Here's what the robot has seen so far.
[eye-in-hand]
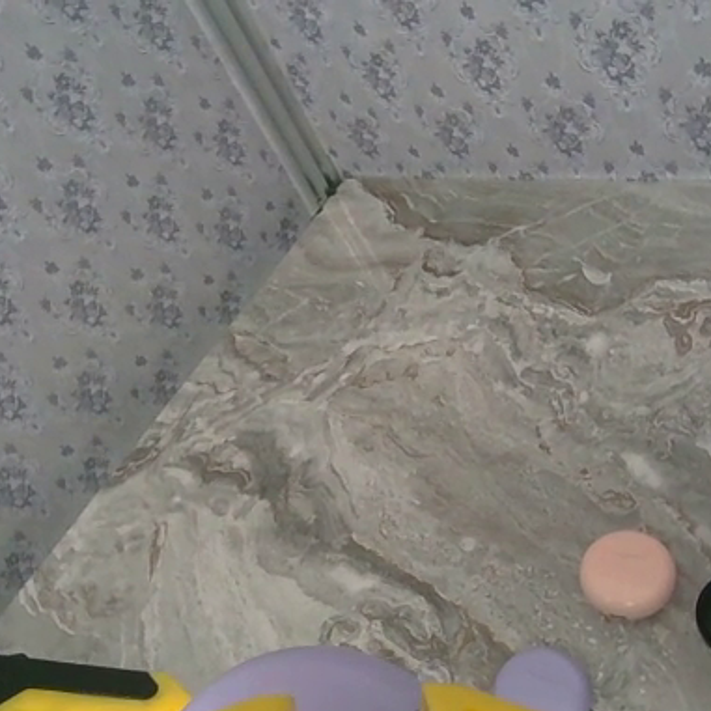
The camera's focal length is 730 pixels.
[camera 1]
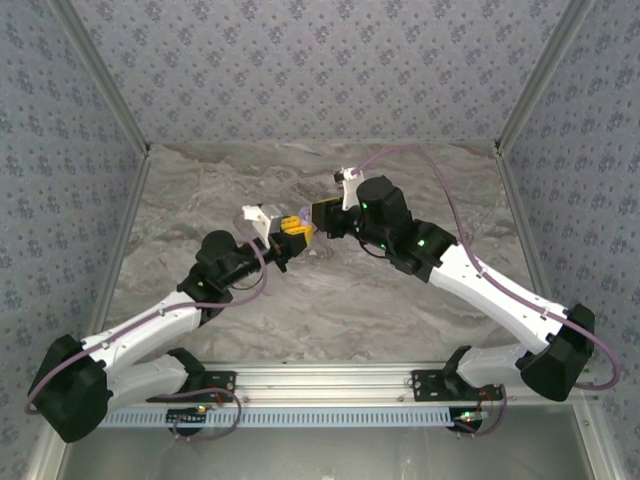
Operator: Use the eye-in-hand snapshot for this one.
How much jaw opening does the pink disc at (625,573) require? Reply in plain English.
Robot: Probably around 4.9 centimeters.
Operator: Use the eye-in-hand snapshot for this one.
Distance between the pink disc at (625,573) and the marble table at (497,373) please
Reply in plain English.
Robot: Best guess: 19.6 centimeters.
